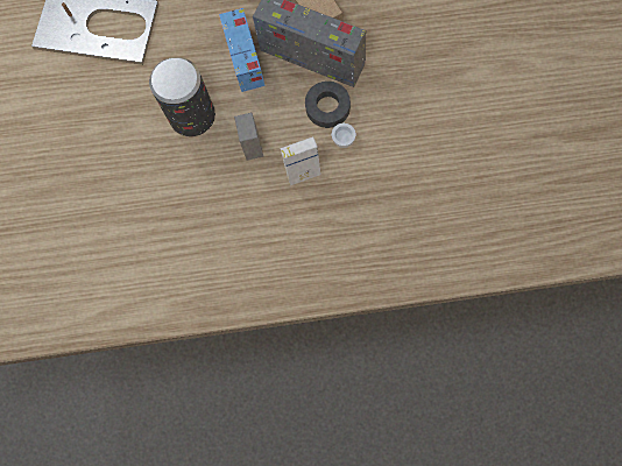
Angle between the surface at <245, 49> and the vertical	90°
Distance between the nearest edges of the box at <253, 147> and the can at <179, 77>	4 centimeters
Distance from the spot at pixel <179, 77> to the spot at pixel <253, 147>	13 centimeters
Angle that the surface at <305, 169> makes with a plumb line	0°
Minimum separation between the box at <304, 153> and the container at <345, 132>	4 centimeters
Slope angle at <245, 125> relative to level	0°
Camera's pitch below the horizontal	75°
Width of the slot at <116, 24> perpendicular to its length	5 centimeters
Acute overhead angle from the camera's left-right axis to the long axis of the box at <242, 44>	74°
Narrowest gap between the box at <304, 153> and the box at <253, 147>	4 centimeters
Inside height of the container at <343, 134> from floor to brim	1 centimeter
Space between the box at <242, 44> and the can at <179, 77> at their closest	4 centimeters
